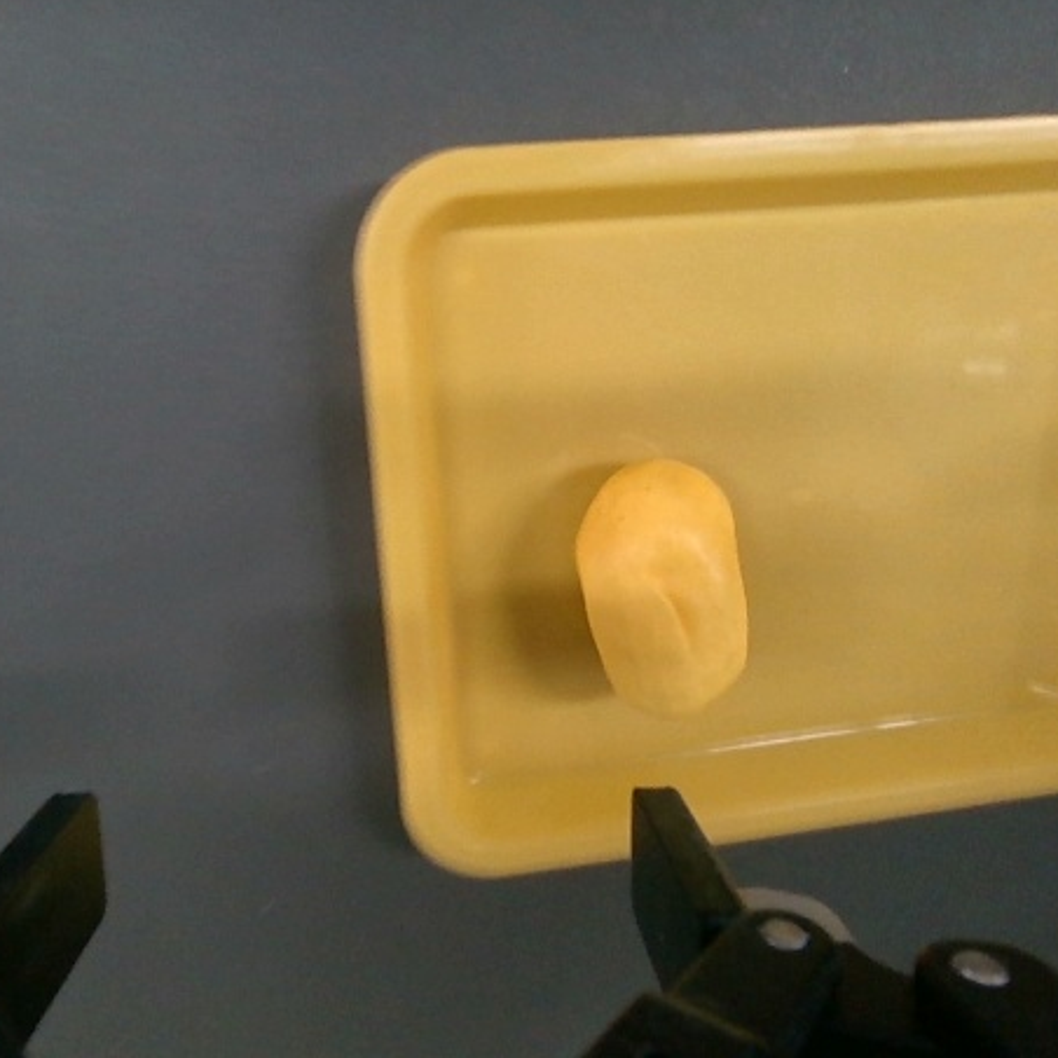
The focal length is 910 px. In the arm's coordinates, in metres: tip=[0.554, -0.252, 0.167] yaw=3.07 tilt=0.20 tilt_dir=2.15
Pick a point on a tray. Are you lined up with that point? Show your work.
Tray: pixel (895, 331)
Going straight down, the gripper lands at: (338, 554)
Gap right in the picture ≈ 0.213 m
Gap up in the picture ≈ 0.078 m
Picture right, in the arm's axes = (cos(yaw), sin(yaw)) = (cos(3.07), sin(3.07)) = (-0.997, 0.072)
Picture up, in the arm's axes = (-sin(yaw), cos(yaw)) = (-0.072, -0.997)
Move = gap right * picture right + gap up * picture up = 0.213 * (-0.997, 0.072) + 0.078 * (-0.072, -0.997) = (-0.218, -0.062) m
Goal = tip + move = (0.554, -0.252) + (-0.218, -0.062) = (0.336, -0.314) m
Length of the move = sqrt((-0.218)^2 + (-0.062)^2) = 0.227 m
Lined up (within 0.02 m)? 0.227 >= 0.02, so no
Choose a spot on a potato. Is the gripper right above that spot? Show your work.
Potato: pixel (656, 544)
Going straight down, the gripper lands at: (338, 554)
Gap right in the picture ≈ 0.101 m
Gap up in the picture ≈ 0.016 m
Picture right, in the arm's axes = (cos(yaw), sin(yaw)) = (cos(3.07), sin(3.07)) = (-0.997, 0.072)
Picture up, in the arm's axes = (-sin(yaw), cos(yaw)) = (-0.072, -0.997)
Move = gap right * picture right + gap up * picture up = 0.101 * (-0.997, 0.072) + 0.016 * (-0.072, -0.997) = (-0.102, -0.009) m
Goal = tip + move = (0.554, -0.252) + (-0.102, -0.009) = (0.452, -0.261) m
Length of the move = sqrt((-0.102)^2 + (-0.009)^2) = 0.102 m
Lined up (within 0.02 m)? 0.102 >= 0.02, so no
